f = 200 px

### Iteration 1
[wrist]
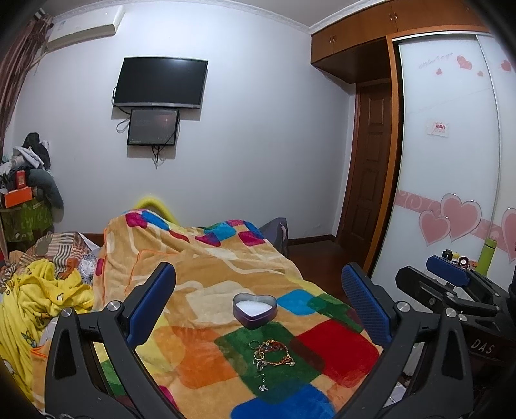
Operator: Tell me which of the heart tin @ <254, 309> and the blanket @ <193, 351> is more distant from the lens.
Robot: heart tin

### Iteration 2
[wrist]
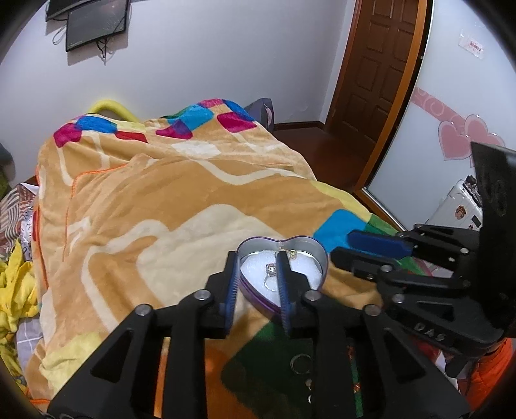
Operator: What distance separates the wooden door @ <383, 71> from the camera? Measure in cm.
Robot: 115.5
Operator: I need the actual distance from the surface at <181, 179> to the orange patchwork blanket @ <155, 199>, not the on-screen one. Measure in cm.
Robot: 5.3
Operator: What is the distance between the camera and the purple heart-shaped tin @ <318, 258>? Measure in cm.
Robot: 20.9
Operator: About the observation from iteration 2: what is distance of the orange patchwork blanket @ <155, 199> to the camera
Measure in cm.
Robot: 25.1
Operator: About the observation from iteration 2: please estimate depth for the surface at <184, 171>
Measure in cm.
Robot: 29.5

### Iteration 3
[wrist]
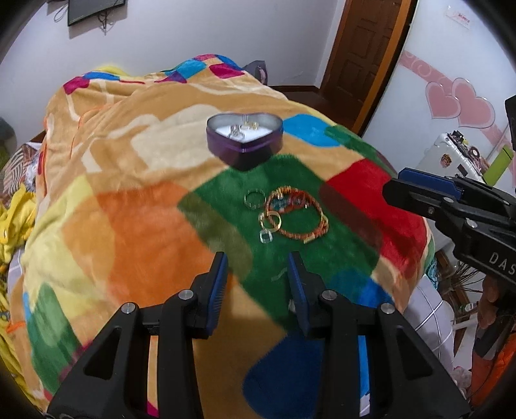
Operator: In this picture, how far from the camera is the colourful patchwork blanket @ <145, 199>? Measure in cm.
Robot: 17.8
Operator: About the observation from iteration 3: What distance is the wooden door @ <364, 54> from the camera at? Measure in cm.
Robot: 121.6
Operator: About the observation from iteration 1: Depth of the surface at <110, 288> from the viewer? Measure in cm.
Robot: 47.2

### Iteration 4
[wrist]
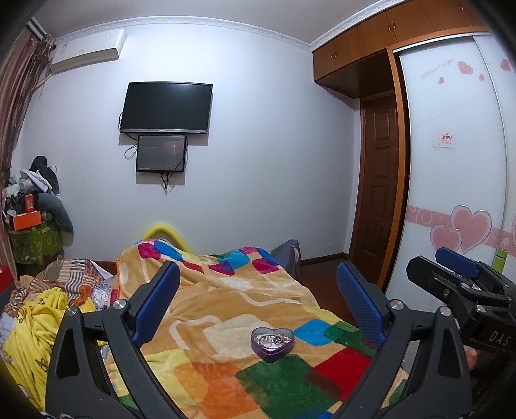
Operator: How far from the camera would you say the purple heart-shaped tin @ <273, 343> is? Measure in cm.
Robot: 37.3
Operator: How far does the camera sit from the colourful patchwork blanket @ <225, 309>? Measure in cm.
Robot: 50.1
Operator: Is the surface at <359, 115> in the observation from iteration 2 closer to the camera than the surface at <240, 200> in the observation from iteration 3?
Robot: no
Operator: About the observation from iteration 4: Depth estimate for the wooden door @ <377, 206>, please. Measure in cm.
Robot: 186.3
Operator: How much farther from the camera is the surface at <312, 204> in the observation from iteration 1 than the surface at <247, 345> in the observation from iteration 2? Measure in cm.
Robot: 201.1
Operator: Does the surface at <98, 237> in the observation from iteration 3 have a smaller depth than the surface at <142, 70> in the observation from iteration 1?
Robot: yes
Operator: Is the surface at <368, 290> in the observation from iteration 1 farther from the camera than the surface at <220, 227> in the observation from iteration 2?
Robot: no
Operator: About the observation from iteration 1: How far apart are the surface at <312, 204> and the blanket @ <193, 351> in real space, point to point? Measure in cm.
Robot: 206.2
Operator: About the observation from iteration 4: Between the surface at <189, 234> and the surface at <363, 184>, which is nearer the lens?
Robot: surface at <189, 234>
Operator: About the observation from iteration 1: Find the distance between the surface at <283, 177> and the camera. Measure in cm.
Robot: 191.7
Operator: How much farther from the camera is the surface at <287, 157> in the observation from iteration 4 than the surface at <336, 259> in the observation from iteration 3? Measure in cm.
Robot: 165.4
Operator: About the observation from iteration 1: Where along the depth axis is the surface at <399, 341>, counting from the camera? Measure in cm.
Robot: 4.7
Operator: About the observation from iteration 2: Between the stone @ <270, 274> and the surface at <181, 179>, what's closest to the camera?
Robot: stone @ <270, 274>
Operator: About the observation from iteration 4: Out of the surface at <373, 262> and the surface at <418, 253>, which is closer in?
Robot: surface at <418, 253>
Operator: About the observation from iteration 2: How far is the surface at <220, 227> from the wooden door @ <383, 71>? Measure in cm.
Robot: 189.1
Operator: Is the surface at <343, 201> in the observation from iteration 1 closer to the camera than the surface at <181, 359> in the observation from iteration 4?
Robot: no
